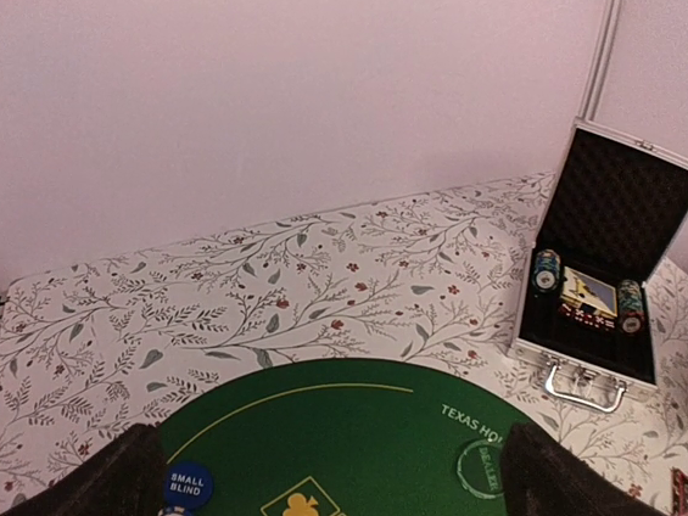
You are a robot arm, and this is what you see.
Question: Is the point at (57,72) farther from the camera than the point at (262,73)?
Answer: no

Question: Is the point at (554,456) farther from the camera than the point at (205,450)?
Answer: no

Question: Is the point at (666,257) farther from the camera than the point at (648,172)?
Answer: yes

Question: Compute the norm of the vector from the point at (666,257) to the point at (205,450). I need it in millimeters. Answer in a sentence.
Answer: distance from the point at (666,257) to the point at (205,450) is roughly 844 millimetres

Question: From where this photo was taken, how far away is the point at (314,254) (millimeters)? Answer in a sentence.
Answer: From the lens, the point at (314,254) is about 589 millimetres away.

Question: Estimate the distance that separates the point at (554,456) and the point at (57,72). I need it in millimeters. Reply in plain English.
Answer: Straight-line distance, the point at (554,456) to the point at (57,72): 544 millimetres.

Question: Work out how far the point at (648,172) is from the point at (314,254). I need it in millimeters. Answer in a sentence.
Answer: distance from the point at (648,172) to the point at (314,254) is roughly 475 millimetres

